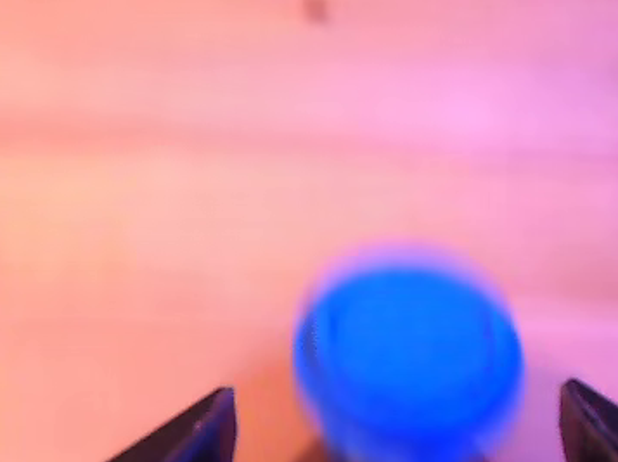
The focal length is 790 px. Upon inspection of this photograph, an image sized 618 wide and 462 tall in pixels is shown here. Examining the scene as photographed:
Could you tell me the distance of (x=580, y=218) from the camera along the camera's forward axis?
18.8cm

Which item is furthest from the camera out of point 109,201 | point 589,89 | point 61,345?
point 589,89

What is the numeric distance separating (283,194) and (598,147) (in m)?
0.085

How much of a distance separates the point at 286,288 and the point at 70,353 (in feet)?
0.151

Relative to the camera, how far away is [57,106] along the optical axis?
21.2 centimetres

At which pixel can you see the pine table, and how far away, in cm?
(532, 108), 21.4 cm

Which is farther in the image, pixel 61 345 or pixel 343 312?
pixel 61 345

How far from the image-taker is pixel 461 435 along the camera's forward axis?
116 millimetres

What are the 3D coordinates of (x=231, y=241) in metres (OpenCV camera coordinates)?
(-0.018, 0.002, 0.182)

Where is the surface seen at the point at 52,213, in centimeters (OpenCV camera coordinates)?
(-5.9, -0.4, 18.7)

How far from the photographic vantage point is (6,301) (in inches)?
6.74

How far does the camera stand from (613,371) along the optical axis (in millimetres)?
160

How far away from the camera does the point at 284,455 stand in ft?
0.486

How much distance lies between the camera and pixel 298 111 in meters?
0.212

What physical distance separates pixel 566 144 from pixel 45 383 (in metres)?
0.139

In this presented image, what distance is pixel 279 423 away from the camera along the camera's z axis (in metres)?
0.153

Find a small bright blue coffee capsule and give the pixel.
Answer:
(409, 355)

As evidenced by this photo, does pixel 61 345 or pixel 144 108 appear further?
pixel 144 108
